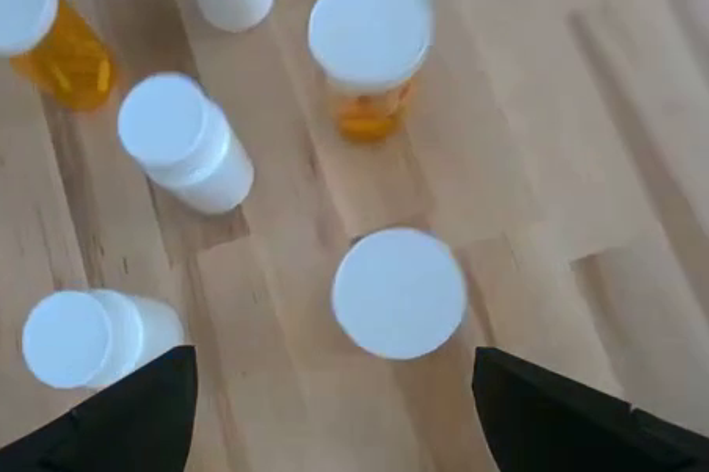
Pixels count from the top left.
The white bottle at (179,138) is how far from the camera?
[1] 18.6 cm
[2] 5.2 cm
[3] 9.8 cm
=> 1
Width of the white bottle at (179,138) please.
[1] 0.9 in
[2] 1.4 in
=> 2
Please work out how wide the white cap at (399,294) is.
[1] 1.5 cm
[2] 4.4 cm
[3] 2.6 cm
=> 2
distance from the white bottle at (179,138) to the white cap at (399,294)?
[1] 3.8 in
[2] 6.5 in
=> 1
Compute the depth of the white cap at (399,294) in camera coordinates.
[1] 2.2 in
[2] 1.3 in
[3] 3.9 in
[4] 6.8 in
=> 4
